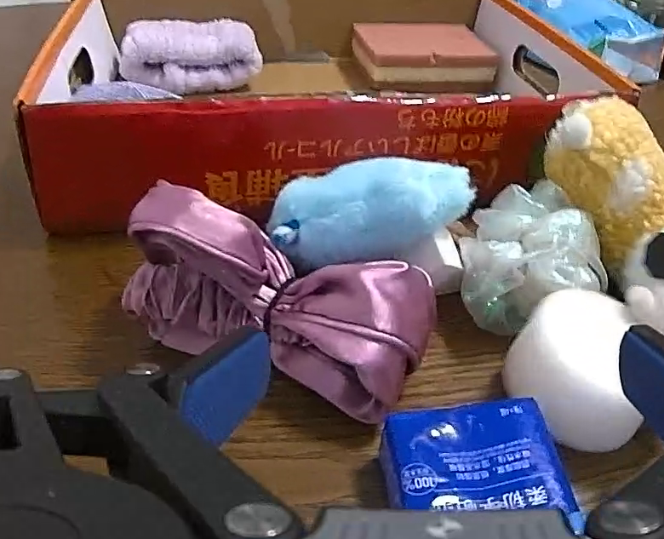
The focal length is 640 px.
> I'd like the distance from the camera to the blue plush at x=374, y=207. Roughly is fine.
about 24 cm
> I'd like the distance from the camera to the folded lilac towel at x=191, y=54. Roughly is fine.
about 42 cm
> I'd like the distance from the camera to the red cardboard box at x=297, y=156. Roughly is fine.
about 30 cm
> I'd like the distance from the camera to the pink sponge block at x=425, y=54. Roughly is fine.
about 44 cm
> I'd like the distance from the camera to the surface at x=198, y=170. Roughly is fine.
about 30 cm
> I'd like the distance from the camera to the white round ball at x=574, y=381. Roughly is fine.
about 21 cm
